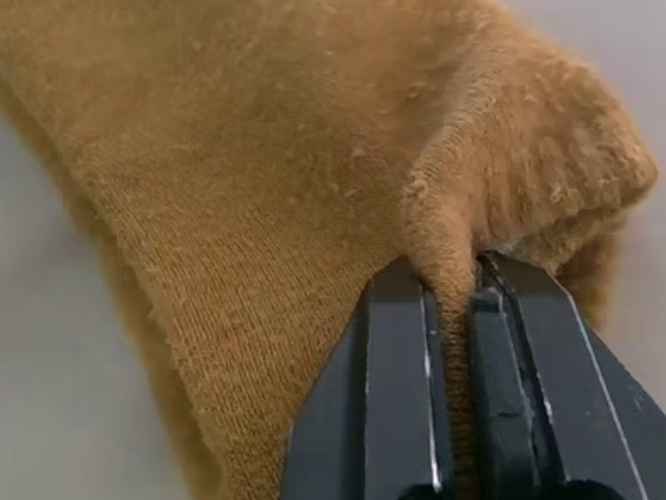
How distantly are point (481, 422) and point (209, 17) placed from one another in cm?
8.8

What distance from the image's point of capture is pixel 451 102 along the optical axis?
0.10 m

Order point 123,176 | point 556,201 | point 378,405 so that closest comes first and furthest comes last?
1. point 378,405
2. point 556,201
3. point 123,176

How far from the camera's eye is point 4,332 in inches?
4.93

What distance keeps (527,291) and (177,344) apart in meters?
0.05

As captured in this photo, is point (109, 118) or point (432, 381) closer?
point (432, 381)

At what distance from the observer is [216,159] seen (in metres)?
0.11

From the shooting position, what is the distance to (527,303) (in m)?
0.08

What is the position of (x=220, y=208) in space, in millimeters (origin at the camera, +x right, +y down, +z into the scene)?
(-18, -7, 109)

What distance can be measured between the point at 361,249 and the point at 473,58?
3.4 cm

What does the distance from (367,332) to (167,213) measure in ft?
0.16

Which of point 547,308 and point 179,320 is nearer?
point 547,308

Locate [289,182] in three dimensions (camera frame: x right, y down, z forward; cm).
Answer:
(-0.7, -1.1, 10.8)

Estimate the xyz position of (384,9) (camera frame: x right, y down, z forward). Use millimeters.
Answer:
(9, -41, 110)

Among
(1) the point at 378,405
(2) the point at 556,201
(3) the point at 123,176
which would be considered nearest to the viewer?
(1) the point at 378,405

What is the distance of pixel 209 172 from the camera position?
11.2 centimetres

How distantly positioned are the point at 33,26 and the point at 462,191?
0.292ft

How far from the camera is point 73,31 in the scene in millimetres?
126

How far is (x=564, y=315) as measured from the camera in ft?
0.24

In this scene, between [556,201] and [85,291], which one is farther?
[85,291]

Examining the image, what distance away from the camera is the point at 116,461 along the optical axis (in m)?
0.11

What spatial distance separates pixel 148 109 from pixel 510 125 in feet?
0.21

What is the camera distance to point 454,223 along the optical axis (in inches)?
3.50
